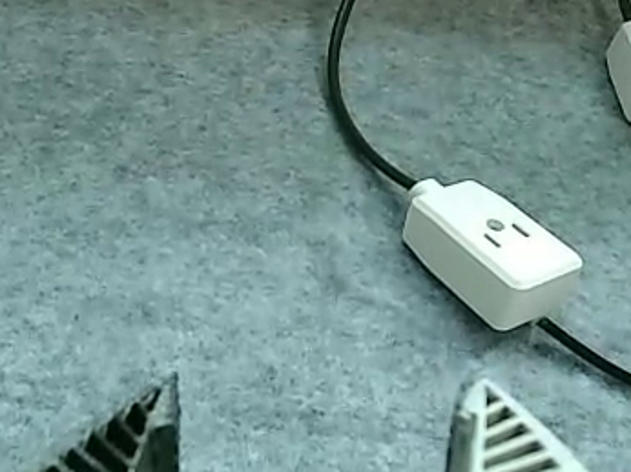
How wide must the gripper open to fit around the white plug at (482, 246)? Around 3.4 centimeters across.
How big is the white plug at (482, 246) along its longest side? Maybe 5.6 centimeters.
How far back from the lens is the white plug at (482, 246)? 24.2 centimeters, roughly.
